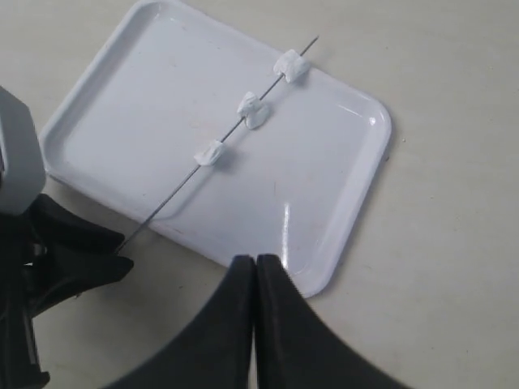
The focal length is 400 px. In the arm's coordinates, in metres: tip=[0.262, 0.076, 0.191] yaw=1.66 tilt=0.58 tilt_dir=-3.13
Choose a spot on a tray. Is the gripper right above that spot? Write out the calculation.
Tray: pixel (160, 91)
Spot straight below the gripper: (236, 274)
Gap right in the picture ~ -0.073 m
Gap up in the picture ~ 0.160 m
Picture right, in the arm's axes = (cos(yaw), sin(yaw)) = (cos(1.66), sin(1.66)) = (-0.089, 0.996)
Picture up, in the arm's axes = (-sin(yaw), cos(yaw)) = (-0.996, -0.089)
Move = gap right * picture right + gap up * picture up = -0.073 * (-0.089, 0.996) + 0.160 * (-0.996, -0.089) = (-0.153, -0.087) m
Goal = tip + move = (0.262, 0.076) + (-0.153, -0.087) = (0.109, -0.011) m
Length of the move = sqrt((-0.153)**2 + (-0.087)**2) = 0.176 m
Lined up (within 0.02 m)? 0.176 >= 0.02, so no
